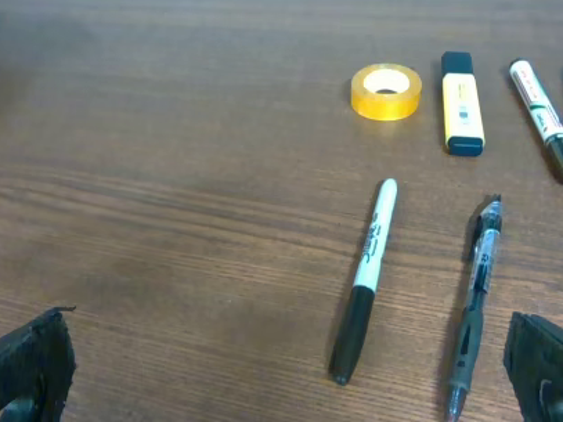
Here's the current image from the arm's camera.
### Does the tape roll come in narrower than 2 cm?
No

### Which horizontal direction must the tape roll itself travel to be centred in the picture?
Left

